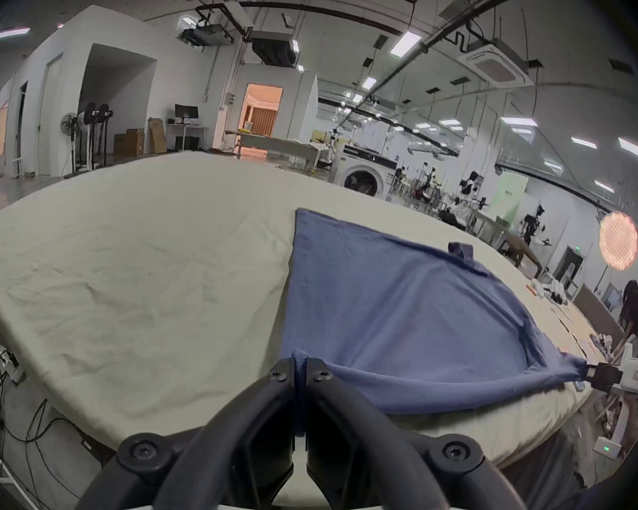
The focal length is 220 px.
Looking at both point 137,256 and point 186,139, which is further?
point 186,139

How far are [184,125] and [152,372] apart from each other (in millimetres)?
6148

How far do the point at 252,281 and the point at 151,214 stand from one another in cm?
24.8

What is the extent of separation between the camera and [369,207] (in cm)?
82.5

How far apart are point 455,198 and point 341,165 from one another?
13.341ft

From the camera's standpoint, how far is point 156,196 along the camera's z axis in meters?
0.383

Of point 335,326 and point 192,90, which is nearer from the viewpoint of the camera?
point 335,326

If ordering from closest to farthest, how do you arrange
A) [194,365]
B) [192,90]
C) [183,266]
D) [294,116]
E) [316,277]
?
[194,365] → [183,266] → [316,277] → [192,90] → [294,116]

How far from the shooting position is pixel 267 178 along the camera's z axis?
0.777 m

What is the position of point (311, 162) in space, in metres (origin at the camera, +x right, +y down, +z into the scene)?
(-0.066, -0.934, 2.093)

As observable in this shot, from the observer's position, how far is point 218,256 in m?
0.275

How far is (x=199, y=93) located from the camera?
15.031ft

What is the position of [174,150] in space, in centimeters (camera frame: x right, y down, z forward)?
(-366.2, -278.3, 448.7)

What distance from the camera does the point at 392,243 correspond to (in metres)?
0.500

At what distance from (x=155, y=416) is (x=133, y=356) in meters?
0.055

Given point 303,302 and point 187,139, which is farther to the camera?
point 187,139

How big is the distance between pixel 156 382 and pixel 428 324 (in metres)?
0.320

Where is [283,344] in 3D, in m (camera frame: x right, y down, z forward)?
(-0.032, 0.083, 0.191)

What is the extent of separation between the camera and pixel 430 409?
0.382 ft

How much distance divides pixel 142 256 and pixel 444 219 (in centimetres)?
550.0

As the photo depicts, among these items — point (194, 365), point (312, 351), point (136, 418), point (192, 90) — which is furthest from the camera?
point (192, 90)

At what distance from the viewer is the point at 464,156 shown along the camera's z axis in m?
5.886

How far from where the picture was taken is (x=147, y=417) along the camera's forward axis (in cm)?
9.0
